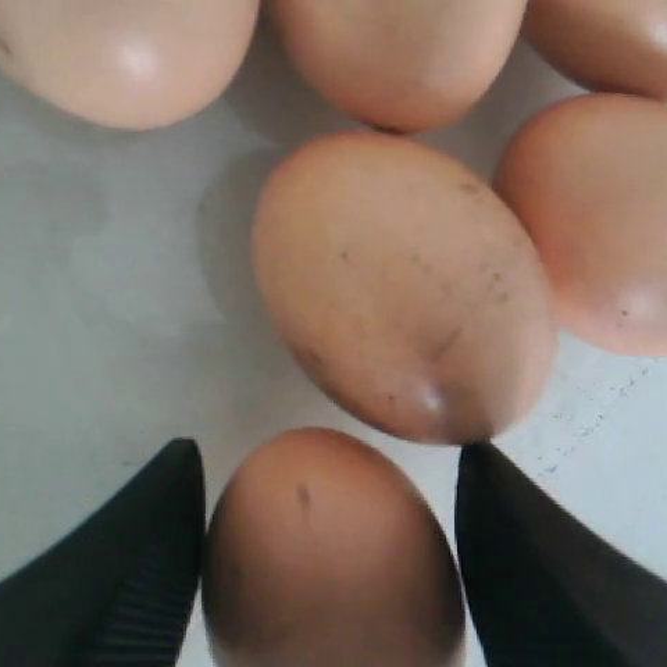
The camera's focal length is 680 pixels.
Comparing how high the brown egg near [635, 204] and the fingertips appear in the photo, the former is higher.
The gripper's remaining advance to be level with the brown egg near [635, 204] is 0.3 in.
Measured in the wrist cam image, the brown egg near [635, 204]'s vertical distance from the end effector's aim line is 1.9 in up.
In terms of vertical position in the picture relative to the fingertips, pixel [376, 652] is further down.
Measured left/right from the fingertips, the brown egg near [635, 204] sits 1.9 in to the right.
